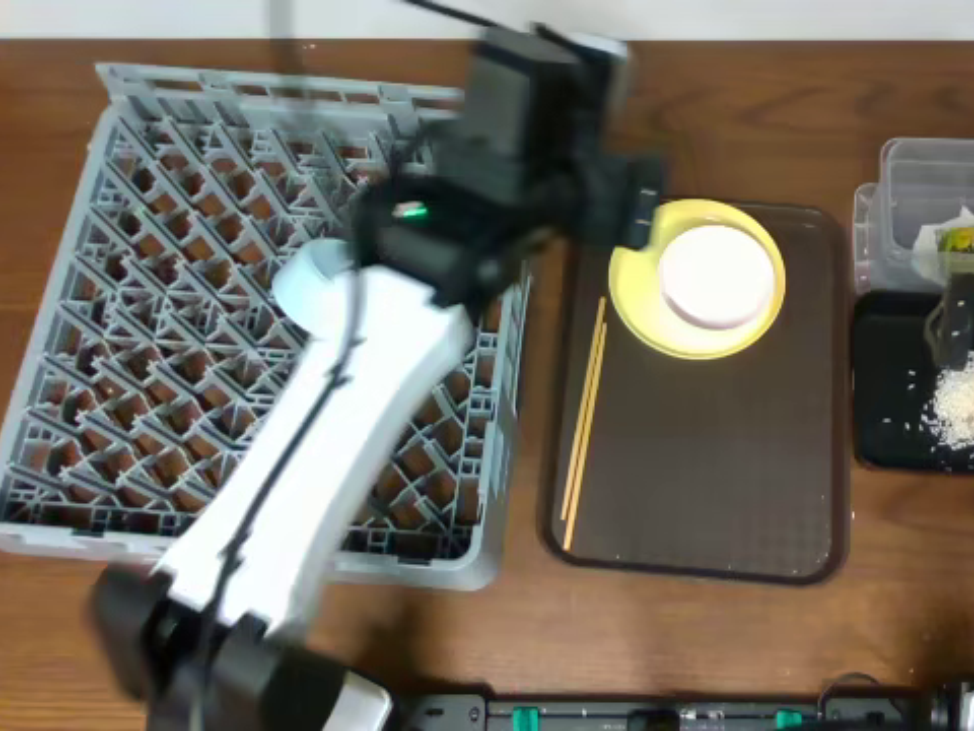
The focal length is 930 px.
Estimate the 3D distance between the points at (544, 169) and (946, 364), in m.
0.312
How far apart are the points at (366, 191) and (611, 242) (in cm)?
18.7
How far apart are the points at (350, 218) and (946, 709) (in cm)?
56.3
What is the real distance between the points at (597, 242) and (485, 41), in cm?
17.6
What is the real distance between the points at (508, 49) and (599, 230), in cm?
16.5
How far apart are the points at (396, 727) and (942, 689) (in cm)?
42.3
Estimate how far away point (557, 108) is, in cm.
50.3
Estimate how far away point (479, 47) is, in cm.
47.3
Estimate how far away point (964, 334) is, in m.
0.640
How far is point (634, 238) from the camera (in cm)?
63.1
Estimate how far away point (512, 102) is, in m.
0.476
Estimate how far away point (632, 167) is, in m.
0.592
